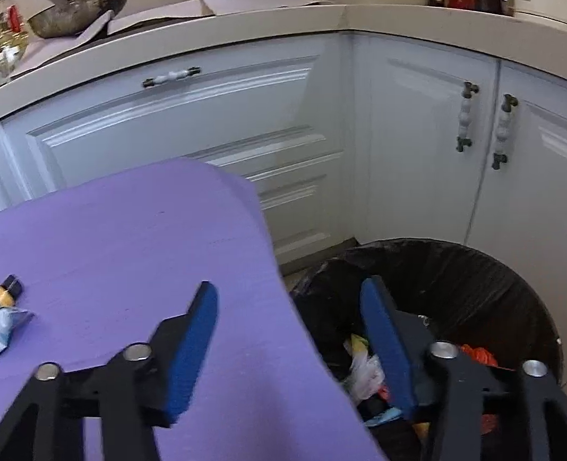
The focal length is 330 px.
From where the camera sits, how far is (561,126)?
0.293m

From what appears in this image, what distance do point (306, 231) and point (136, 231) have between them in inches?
27.09

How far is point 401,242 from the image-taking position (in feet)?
1.133

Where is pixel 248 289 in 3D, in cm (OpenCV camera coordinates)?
(-2.4, 4.0, 21.7)

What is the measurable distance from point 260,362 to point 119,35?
653 millimetres

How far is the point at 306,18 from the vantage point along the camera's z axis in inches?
22.59

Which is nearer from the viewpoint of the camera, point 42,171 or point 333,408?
point 333,408

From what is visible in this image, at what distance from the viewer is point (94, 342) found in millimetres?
187

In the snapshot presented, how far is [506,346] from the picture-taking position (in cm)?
26.3

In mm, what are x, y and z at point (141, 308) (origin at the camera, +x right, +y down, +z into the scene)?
(-100, 56, 210)

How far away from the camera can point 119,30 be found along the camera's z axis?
0.507 metres

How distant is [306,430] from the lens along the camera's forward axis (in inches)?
5.44

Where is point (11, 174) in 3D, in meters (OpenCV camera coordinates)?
(-0.593, -0.107, 0.518)

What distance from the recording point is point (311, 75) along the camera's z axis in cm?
67.0

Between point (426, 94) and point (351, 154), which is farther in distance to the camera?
point (351, 154)

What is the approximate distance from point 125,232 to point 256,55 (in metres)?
0.490

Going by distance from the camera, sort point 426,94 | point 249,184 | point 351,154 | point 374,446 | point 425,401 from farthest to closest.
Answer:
point 351,154, point 426,94, point 249,184, point 374,446, point 425,401

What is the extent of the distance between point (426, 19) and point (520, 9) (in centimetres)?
22.2

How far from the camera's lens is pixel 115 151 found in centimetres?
60.5

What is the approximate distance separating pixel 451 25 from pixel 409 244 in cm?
34.2

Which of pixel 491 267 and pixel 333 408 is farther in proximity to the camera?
pixel 491 267

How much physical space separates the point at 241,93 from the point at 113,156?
0.995 ft

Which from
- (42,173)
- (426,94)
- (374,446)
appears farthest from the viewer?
(42,173)
